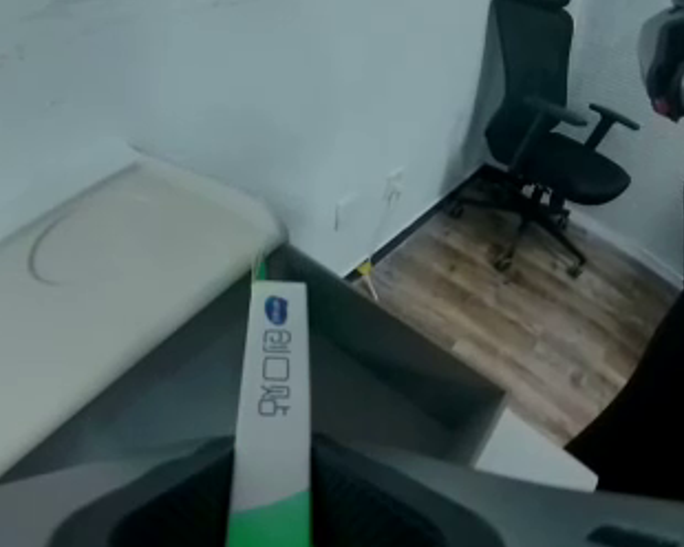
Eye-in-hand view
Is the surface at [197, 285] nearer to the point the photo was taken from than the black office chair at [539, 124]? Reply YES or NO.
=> YES
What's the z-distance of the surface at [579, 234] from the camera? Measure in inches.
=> around 63.3 in
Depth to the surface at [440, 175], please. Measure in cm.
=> around 139.7 cm
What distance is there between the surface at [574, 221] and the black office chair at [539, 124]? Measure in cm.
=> around 85.1 cm
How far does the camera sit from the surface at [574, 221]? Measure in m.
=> around 1.667 m
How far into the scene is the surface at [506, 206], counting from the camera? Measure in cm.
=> around 153.8 cm
